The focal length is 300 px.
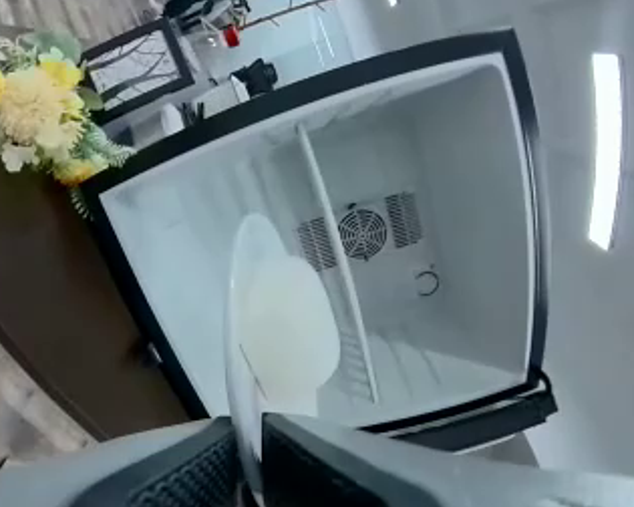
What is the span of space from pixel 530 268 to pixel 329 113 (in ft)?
0.89

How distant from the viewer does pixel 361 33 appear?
11.812 ft

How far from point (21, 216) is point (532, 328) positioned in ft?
1.88

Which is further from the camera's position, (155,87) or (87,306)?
(155,87)

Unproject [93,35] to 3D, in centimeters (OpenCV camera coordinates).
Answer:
(-150.4, -162.0, 154.7)

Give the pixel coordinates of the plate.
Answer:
(272,332)

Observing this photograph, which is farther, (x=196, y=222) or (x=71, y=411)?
(x=196, y=222)

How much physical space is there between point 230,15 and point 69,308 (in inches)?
159.61

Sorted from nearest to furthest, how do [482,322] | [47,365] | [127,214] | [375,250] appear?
[47,365], [127,214], [482,322], [375,250]

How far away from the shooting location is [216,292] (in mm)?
484

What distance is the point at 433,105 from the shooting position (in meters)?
0.39

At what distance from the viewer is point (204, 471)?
7.6cm

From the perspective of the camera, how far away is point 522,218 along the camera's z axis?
0.31m

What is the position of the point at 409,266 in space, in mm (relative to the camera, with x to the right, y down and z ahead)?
(164, 22, 541)

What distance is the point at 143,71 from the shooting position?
1.211 ft

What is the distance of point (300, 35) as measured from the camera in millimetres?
3609

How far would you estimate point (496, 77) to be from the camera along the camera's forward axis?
262mm

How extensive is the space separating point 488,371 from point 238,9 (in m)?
4.17
